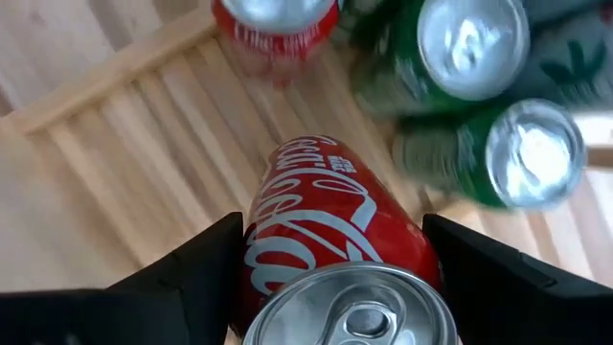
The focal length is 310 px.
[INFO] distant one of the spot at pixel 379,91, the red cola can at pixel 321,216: spot at pixel 379,91
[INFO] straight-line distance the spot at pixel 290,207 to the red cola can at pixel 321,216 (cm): 1.0
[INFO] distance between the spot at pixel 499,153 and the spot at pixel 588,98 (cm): 5.0
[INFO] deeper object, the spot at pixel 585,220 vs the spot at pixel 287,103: spot at pixel 585,220
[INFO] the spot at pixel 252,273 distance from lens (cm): 7.7
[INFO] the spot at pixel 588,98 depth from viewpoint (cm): 14.9
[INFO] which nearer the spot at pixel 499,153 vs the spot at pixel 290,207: spot at pixel 290,207
